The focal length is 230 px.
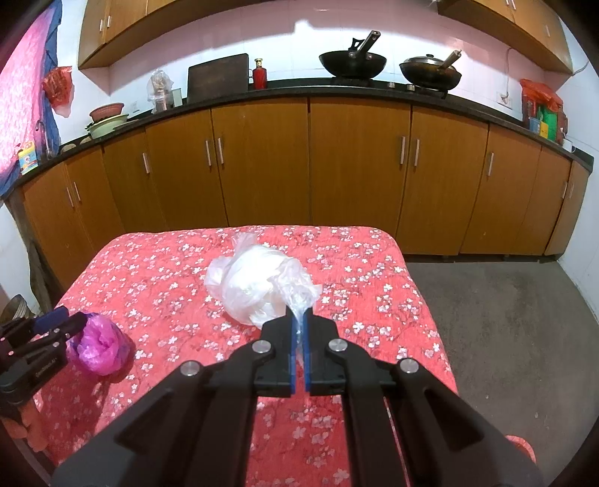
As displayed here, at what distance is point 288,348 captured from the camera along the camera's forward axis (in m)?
0.083

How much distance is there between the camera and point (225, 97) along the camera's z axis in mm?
715

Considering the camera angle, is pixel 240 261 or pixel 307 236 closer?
pixel 240 261

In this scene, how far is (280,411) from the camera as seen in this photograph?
14.5 centimetres

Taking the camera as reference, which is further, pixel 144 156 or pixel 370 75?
pixel 144 156

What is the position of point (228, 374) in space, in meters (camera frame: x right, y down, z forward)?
(-0.023, 0.043, 0.065)

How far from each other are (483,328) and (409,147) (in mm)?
796

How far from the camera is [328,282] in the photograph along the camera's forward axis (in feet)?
0.873

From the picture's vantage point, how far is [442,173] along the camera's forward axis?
773mm

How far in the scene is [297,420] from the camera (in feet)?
0.453

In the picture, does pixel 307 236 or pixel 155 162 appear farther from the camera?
pixel 155 162

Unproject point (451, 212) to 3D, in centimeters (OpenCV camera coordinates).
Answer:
(68.7, -14.4, 86.0)

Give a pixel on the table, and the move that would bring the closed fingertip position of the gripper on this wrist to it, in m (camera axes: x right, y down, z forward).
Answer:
(374, 270), offset (0.096, -0.004, 0.149)

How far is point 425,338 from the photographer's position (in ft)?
0.620

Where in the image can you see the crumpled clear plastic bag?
[258, 289]

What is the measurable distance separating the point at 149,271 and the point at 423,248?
3.540ft

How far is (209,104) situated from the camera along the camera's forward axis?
2.401 ft

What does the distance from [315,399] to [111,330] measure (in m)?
0.199

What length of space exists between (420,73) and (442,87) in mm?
128
